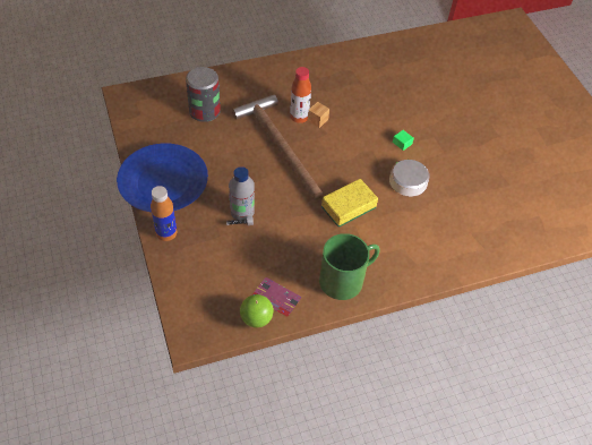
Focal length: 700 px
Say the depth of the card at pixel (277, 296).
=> 4.6 feet.
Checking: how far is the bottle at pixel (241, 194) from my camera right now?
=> 4.7 feet.
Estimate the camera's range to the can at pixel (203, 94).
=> 5.2 feet.
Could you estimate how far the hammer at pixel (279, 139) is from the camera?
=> 5.3 feet.
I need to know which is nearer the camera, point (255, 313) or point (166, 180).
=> Point (255, 313).
